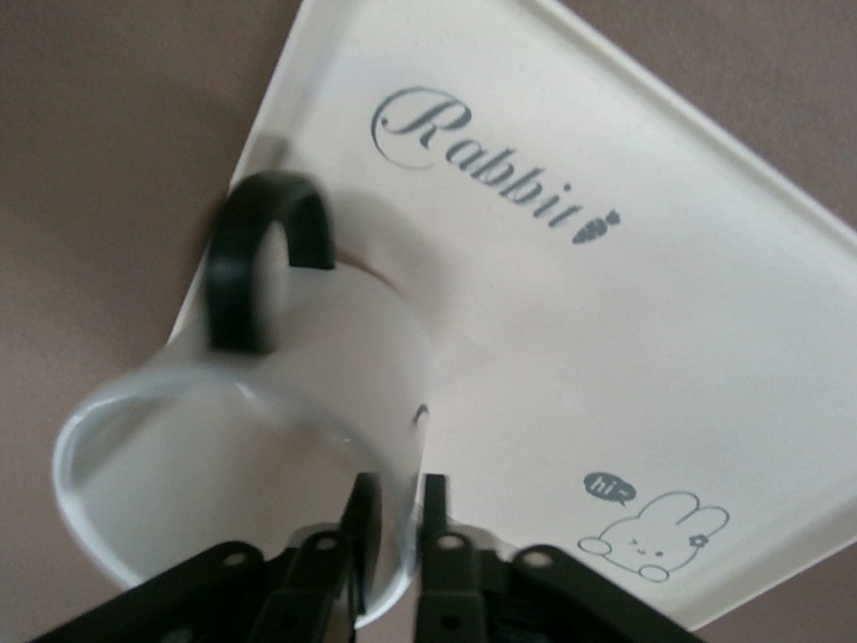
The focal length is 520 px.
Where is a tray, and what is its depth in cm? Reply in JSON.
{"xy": [635, 300], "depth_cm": 19.0}
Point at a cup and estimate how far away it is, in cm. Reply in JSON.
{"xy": [289, 391], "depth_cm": 12.4}
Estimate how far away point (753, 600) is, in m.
0.283
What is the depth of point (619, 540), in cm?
26.3
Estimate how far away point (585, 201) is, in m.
0.172
